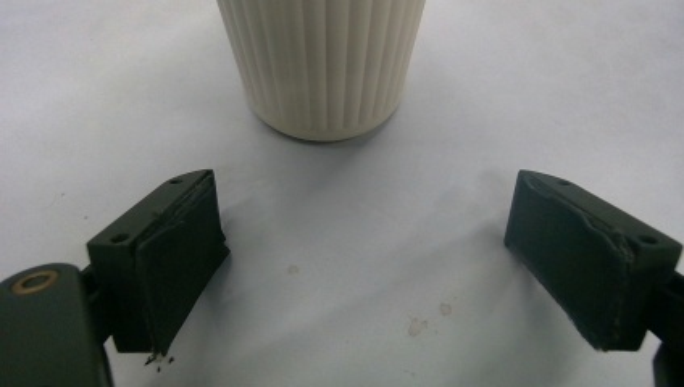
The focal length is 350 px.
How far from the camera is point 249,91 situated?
110 millimetres

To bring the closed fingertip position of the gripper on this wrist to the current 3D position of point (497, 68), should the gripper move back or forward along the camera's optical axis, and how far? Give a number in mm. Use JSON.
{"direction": "forward", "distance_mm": 21}

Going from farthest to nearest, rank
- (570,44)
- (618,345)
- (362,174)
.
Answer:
(570,44)
(362,174)
(618,345)

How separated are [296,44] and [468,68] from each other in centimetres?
7.8

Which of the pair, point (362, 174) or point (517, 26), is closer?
point (362, 174)

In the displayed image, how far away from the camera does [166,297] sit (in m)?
0.07

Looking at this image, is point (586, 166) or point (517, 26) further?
point (517, 26)

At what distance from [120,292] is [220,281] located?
35 millimetres

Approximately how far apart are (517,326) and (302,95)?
0.09m

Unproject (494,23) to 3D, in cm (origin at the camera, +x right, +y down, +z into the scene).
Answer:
(6.3, -7.0, 14.4)

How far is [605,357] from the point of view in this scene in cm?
8.8

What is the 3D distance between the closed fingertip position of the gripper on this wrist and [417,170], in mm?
17

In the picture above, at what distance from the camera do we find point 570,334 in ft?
0.30

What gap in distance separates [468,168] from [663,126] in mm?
75

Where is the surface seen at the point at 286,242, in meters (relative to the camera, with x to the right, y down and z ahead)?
(-0.016, 0.014, 0.101)

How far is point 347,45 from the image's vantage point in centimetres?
8.4

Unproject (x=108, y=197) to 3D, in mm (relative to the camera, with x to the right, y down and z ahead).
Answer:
(-71, 1, 106)

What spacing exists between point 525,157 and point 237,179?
94mm

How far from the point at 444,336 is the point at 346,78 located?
7.2 centimetres

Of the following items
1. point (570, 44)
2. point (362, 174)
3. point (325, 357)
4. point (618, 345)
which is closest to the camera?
point (618, 345)

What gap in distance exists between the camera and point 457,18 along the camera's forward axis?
14.4 centimetres

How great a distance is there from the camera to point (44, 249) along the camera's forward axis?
0.10 meters

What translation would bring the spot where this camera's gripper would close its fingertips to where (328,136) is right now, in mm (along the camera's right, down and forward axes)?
(-14, -20, 0)

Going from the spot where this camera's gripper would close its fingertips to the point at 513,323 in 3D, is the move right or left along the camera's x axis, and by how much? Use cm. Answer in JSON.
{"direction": "right", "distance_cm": 3.6}

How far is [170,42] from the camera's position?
0.442 feet

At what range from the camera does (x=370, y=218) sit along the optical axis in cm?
10.5

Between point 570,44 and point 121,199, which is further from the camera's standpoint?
point 570,44
